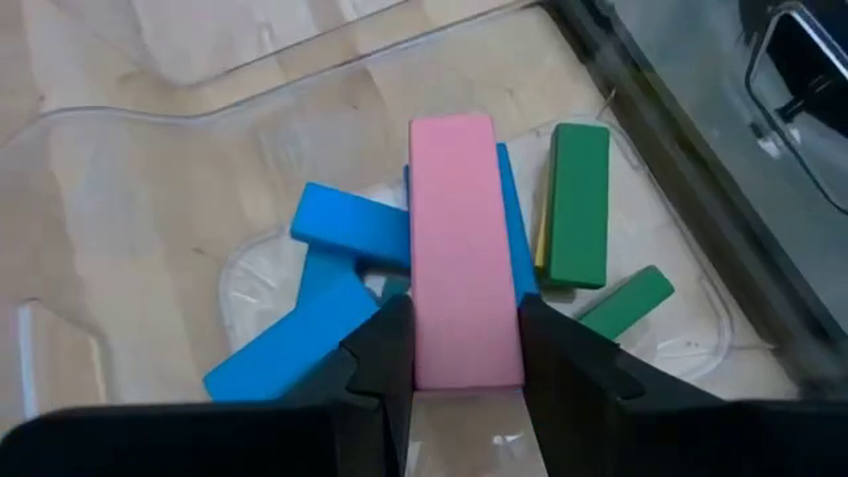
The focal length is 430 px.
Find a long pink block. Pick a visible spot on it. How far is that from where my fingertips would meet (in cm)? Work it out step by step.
Where the fingertips would meet: pixel (466, 314), depth: about 10.9 cm
Long pink block: pixel (464, 293), depth: about 10.2 cm
Ahead = object depth - fingertip depth = 10.2 - 10.9 = -0.7 cm
Right of the fingertips: about -0.1 cm
Down from the fingertips: about -0.6 cm
Total distance = sqrt(ahead^2 + right^2 + down^2) = sqrt((-0.7)^2 + (-0.1)^2 + (-0.6)^2) = 0.9 cm
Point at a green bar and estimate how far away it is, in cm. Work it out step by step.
Location: (637, 296)
Edges: (614, 289), (638, 319)
Apparent size = sqrt((638 - 614)^2 + (319 - 289)^2) = 38 px
Actual size: about 1.6 cm
Depth = focal length * actual size / apparent size = 430 * 1.6 / 38 = 18.1 cm
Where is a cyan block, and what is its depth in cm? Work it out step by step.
Location: (342, 223)
Edges: (348, 254), (365, 199)
Apparent size = sqrt((365 - 348)^2 + (254 - 199)^2) = 58 px
Actual size: about 2.6 cm
Depth = focal length * actual size / apparent size = 430 * 2.6 / 58 = 19.3 cm
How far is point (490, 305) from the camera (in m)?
0.100
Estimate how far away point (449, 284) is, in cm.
10.3
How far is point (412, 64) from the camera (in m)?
0.255
